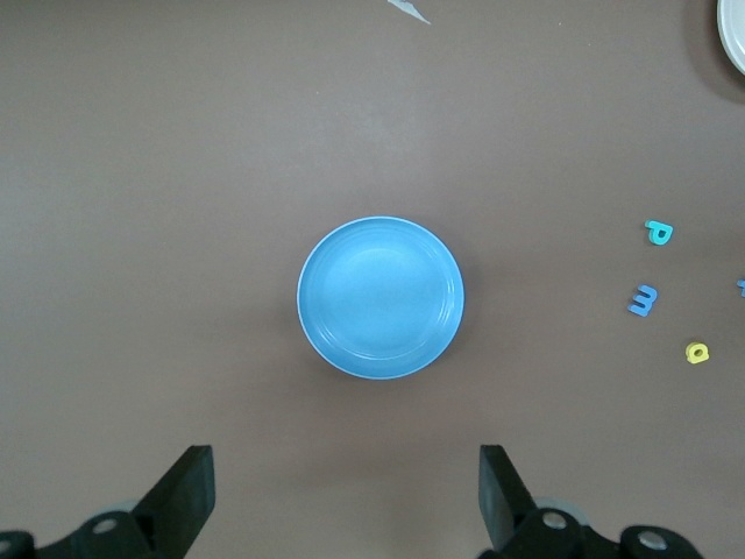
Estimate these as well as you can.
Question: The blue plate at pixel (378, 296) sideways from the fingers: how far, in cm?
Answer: Roughly 1.3 cm right for the blue plate at pixel (378, 296).

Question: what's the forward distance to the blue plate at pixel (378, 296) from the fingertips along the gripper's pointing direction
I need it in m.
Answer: Approx. 0.392 m.

